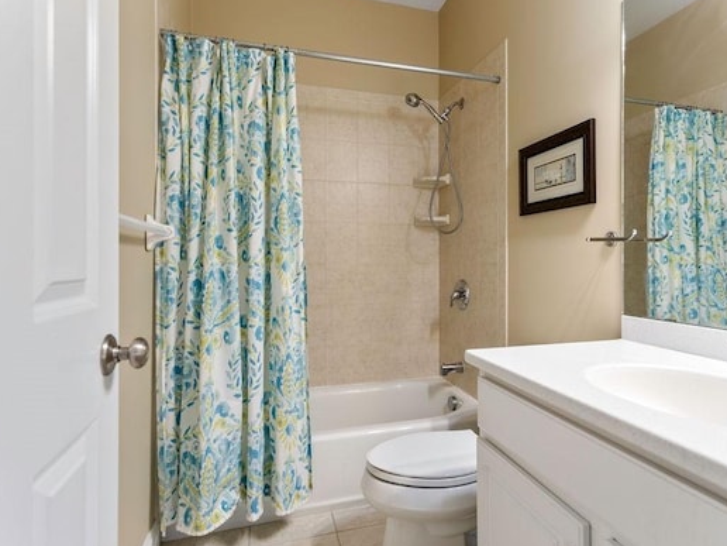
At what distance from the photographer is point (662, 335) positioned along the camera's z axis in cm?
101

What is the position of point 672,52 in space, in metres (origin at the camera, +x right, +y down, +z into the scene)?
(0.84, -0.59, 1.00)

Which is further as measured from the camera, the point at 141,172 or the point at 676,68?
the point at 141,172

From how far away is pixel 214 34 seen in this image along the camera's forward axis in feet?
7.12

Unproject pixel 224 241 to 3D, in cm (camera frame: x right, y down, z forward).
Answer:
(-52, -12, 155)

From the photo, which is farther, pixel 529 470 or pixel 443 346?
pixel 443 346

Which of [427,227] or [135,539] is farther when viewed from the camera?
[427,227]

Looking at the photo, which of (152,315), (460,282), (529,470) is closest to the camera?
(529,470)

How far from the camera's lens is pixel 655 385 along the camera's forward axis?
83 centimetres

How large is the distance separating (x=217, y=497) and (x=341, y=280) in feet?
4.00

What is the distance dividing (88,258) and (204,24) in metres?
2.08

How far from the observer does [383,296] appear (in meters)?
2.41

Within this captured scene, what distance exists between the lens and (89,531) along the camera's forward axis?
598mm

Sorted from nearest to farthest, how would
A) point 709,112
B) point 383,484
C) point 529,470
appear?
point 529,470
point 709,112
point 383,484

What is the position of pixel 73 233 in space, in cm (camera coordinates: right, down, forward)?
(-38, -5, 56)

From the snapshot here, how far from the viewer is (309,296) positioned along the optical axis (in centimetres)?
232

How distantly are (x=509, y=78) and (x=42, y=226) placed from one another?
178 cm

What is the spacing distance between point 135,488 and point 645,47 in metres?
2.04

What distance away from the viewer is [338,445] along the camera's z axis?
175 centimetres

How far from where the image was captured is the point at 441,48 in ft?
7.99

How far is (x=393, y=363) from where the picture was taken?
2416 mm

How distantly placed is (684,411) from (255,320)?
1336mm

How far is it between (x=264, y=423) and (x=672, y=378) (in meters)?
1.39
